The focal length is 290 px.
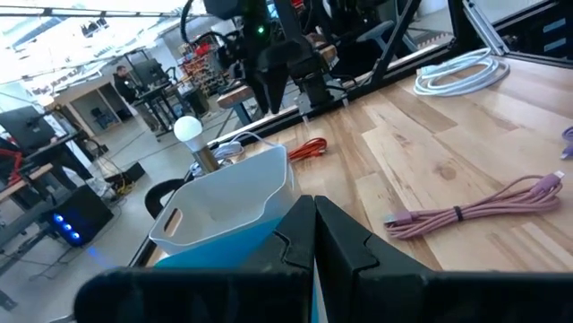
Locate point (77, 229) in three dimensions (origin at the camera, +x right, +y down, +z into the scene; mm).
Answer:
(-2449, 753, 3328)

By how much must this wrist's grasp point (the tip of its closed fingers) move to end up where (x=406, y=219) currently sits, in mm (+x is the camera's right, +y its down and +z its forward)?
(117, 41, 204)

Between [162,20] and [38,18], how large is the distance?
1.80 m

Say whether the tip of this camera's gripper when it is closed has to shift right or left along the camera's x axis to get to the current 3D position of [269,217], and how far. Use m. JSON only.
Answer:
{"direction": "left", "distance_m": 0.033}

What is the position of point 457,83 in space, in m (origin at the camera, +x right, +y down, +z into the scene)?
(0.319, -0.152, 0.545)

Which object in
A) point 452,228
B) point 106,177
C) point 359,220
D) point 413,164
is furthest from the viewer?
point 106,177

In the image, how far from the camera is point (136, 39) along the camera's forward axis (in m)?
5.12

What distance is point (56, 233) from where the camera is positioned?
11.142 ft

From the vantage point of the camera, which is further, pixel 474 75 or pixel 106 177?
pixel 106 177

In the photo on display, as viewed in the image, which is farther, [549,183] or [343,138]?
[343,138]

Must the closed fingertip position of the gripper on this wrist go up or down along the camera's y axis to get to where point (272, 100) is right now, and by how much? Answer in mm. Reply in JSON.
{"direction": "up", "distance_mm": 125}

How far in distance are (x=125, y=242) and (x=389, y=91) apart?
10.254 feet

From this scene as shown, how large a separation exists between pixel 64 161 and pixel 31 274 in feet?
4.77

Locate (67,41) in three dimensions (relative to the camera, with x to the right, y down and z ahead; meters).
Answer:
(-3.616, -1.999, 4.691)

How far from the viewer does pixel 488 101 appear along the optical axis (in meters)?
0.47

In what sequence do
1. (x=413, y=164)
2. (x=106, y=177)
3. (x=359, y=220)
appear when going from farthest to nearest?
(x=106, y=177)
(x=413, y=164)
(x=359, y=220)

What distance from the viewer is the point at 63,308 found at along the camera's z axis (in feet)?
7.71

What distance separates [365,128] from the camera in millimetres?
583

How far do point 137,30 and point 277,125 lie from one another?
5.53m

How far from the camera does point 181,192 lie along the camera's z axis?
18.89 inches

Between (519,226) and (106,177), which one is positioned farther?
(106,177)

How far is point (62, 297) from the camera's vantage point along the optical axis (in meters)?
2.50

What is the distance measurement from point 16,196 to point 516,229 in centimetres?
454.9

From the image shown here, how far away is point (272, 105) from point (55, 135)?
15.489 ft

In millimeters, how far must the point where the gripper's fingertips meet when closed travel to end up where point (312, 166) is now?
438

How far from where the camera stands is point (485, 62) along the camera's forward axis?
0.57 metres

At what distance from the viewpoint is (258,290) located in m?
0.04
